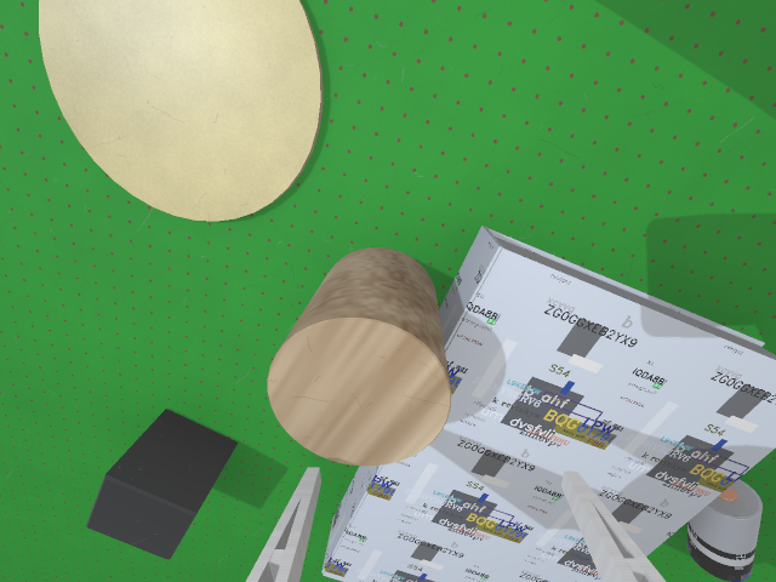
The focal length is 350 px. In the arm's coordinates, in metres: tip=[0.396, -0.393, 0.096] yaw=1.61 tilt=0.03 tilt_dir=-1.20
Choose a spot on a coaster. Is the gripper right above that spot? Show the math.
Coaster: at (188, 96)
Going straight down, the gripper lands at: (432, 389)
Error right in the picture ≈ -0.089 m
Error up in the picture ≈ 0.107 m
Picture right, in the arm's axes = (cos(yaw), sin(yaw)) = (cos(1.61), sin(1.61)) = (-0.039, 0.999)
Picture up, in the arm's axes = (-sin(yaw), cos(yaw)) = (-0.999, -0.039)
Move = error right · picture right + error up · picture up = -0.089 · (-0.039, 0.999) + 0.107 · (-0.999, -0.039) = (-0.103, -0.093) m
New position = tip + move = (0.396, -0.393) + (-0.103, -0.093) = (0.293, -0.486) m
Distance to move = √((-0.103)² + (-0.093)²) = 0.139 m
Lined up (within 0.02 m)? 0.139 ≥ 0.02, so no
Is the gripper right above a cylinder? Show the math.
Cylinder: at (365, 363)
Going straight down, the gripper lands at: (432, 389)
Error right in the picture ≈ -0.021 m
Error up in the picture ≈ 0.036 m
Picture right, in the arm's axes = (cos(yaw), sin(yaw)) = (cos(1.61), sin(1.61)) = (-0.039, 0.999)
Picture up, in the arm's axes = (-sin(yaw), cos(yaw)) = (-0.999, -0.039)
Move = error right · picture right + error up · picture up = -0.021 · (-0.039, 0.999) + 0.036 · (-0.999, -0.039) = (-0.035, -0.022) m
New position = tip + move = (0.396, -0.393) + (-0.035, -0.022) = (0.361, -0.415) m
Distance to move = √((-0.035)² + (-0.022)²) = 0.041 m
Lined up (within 0.02 m)? 0.041 ≥ 0.02, so no
